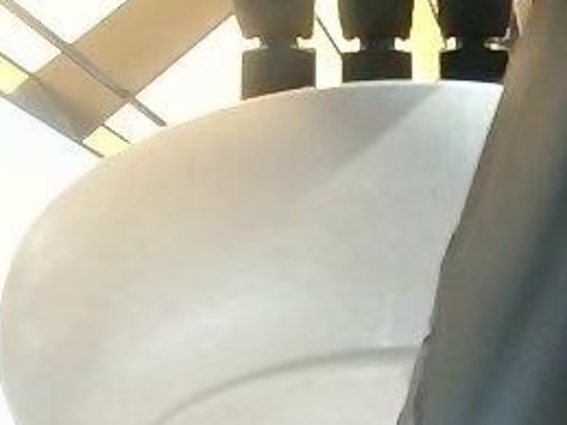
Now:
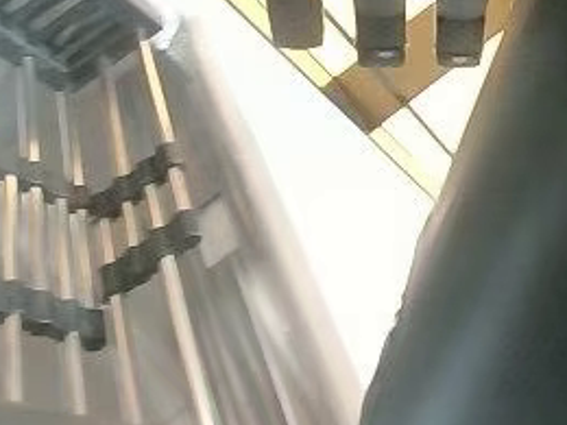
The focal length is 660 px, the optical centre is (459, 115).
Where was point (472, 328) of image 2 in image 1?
moved
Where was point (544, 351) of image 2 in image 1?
on the gripper
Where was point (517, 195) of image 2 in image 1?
on the gripper
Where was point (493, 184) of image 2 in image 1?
on the gripper
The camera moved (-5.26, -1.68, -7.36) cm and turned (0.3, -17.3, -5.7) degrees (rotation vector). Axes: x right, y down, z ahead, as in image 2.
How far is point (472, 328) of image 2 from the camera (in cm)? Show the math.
In image 1: it moved, so can't triangulate
Depth by eye ≈ 7.2 cm
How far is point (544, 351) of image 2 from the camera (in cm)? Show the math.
In image 1: it moves with the camera, so can't triangulate
Depth by eye ≈ 6.9 cm
